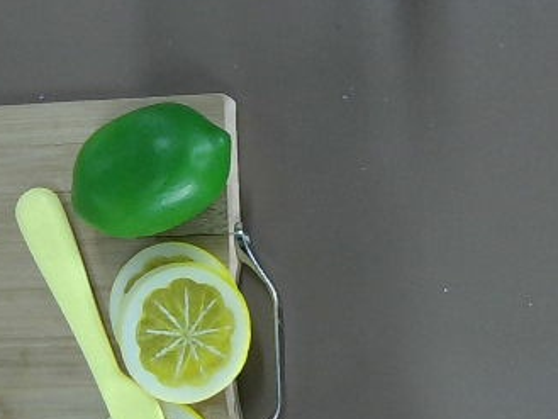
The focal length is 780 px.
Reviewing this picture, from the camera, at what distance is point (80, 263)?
0.37 m

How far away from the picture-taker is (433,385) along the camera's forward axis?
358mm

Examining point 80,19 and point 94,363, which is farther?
point 80,19

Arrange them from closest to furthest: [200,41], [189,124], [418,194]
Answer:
[189,124] → [418,194] → [200,41]

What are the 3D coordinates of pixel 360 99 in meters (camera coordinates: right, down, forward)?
(0.038, -0.052, 0.367)

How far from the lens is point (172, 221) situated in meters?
0.34

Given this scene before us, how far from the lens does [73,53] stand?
0.40m

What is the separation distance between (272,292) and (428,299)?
0.07 metres

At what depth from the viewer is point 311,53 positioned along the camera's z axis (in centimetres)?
37.3

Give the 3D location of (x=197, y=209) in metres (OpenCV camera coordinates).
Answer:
(-0.034, 0.000, 0.338)

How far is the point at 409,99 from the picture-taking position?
1.189 ft

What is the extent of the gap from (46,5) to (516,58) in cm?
23.0

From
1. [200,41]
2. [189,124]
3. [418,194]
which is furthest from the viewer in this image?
[200,41]

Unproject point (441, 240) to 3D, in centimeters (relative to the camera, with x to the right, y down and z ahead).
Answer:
(7.5, 1.4, 35.8)

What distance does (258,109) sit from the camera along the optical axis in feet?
1.24

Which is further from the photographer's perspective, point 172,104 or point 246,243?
point 246,243

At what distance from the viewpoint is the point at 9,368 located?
0.39 metres

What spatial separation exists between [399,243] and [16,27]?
217 millimetres

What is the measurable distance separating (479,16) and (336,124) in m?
0.08

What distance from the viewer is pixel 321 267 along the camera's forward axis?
14.58 inches

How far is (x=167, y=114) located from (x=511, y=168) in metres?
0.15

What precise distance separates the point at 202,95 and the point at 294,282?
9.7 centimetres

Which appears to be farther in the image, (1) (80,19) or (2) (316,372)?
(1) (80,19)
